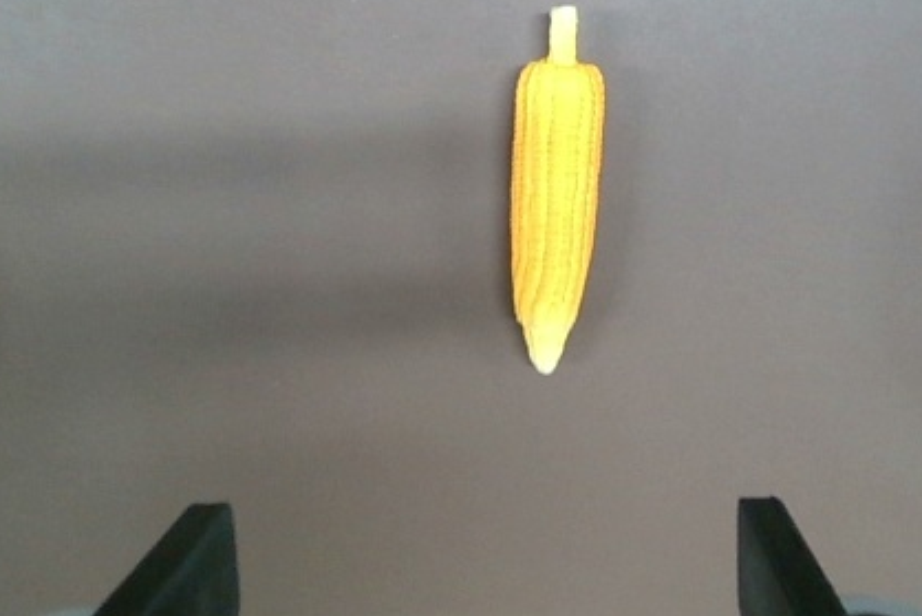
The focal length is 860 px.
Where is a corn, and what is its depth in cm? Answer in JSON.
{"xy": [559, 184], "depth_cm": 44.4}
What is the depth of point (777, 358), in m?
0.51
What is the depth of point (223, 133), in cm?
49.0
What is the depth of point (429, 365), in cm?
51.6
